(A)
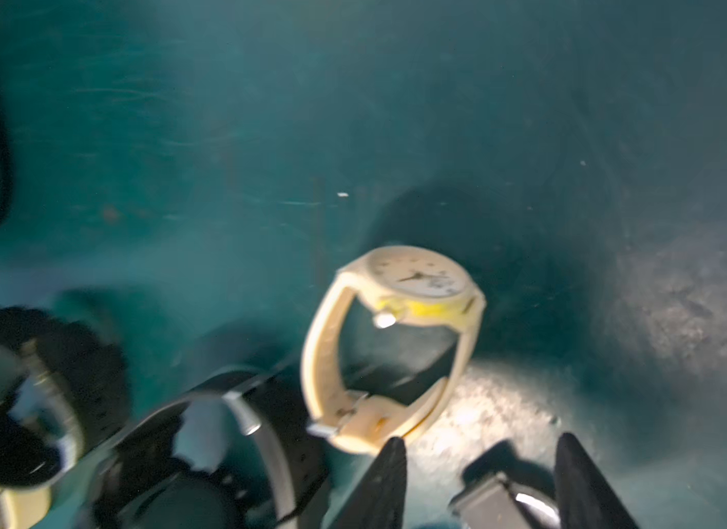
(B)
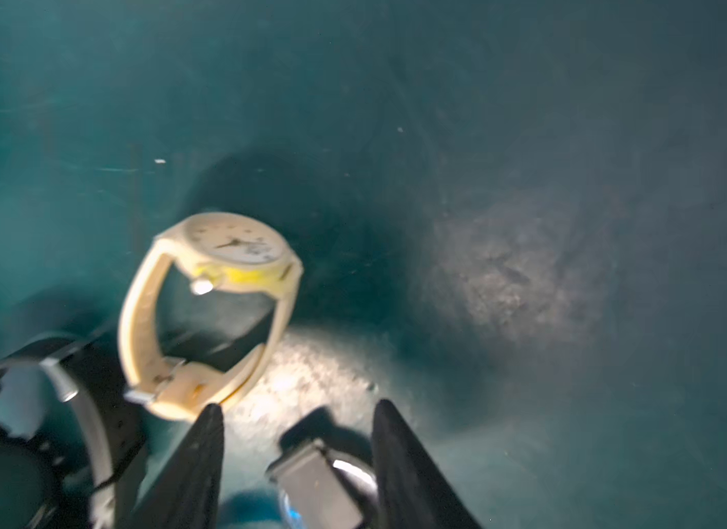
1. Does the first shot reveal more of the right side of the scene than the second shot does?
No
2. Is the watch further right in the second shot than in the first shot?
No
